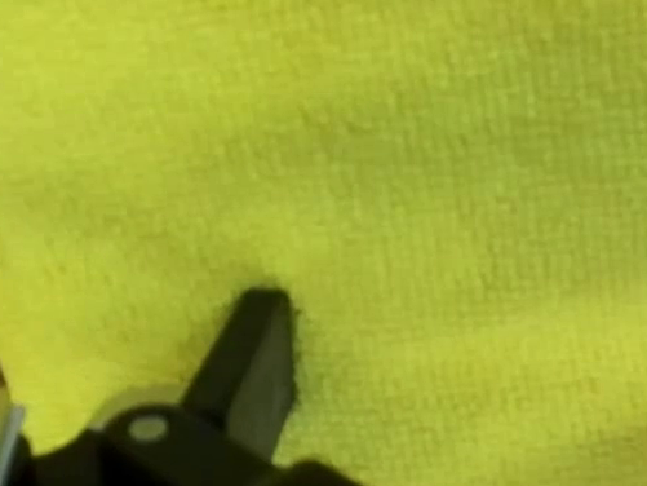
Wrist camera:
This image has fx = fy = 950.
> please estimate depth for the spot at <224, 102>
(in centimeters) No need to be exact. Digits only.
15
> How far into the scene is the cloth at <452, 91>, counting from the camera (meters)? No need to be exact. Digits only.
0.14
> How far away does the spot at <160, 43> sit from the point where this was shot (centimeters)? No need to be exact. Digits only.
14
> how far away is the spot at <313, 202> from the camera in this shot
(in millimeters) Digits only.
151
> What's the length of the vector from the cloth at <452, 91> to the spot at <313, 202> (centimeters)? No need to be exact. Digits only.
3
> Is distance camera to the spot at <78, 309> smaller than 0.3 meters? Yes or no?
Yes
